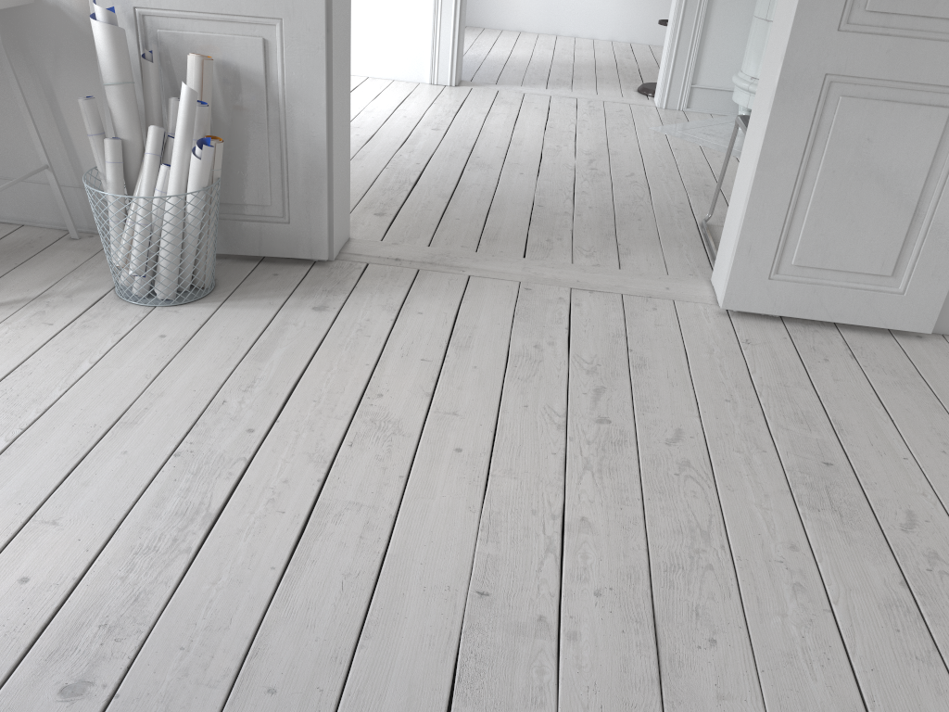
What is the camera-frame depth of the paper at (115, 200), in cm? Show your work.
Opposite edges: (109, 137), (116, 263)
Real size across the line of sight ~ 36.9 cm
Apparent size = sqrt((116 - 109)**2 + (263 - 137)**2) = 126 px
Focal length ~ 820 px
Distance from the camera = focal length * real size / apparent size = 820 * 36.9 / 126 = 240.1 cm
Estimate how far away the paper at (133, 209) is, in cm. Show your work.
Opposite edges: (144, 163), (118, 269)
Real size across the line of sight ~ 32.1 cm
Apparent size = sqrt((144 - 118)**2 + (269 - 163)**2) = 109 px
Distance from the camera = focal length * real size / apparent size = 820 * 32.1 / 109 = 241.5 cm
